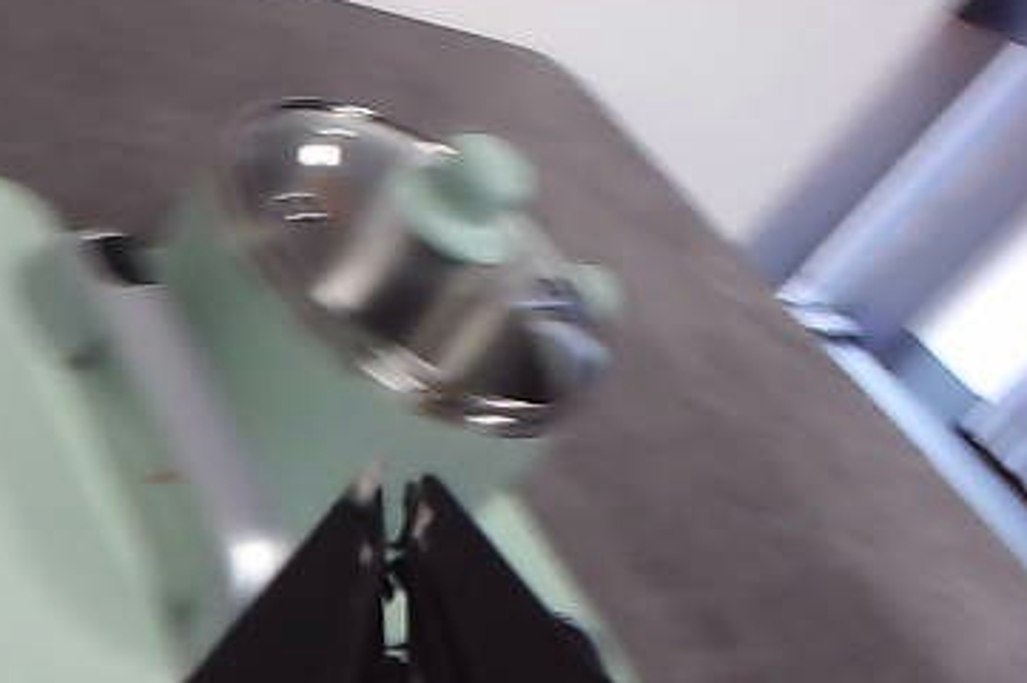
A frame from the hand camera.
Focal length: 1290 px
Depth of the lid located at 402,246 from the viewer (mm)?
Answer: Approx. 432 millimeters.
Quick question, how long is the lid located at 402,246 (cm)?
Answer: Approx. 15.0 centimeters.
